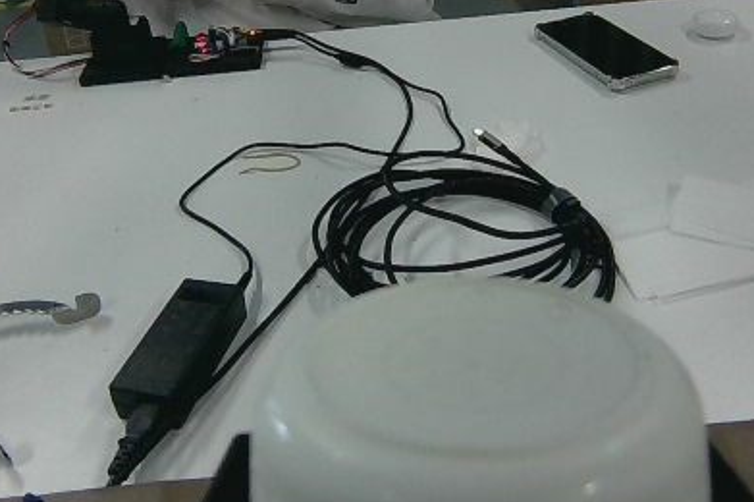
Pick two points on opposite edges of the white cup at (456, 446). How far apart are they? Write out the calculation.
Real size ≈ 6.0 cm
Edges: (251, 446), (708, 446)
Apparent size = 708 - 251 = 457 px
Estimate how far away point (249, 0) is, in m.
1.20
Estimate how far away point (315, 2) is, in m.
1.22
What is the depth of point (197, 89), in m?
0.94
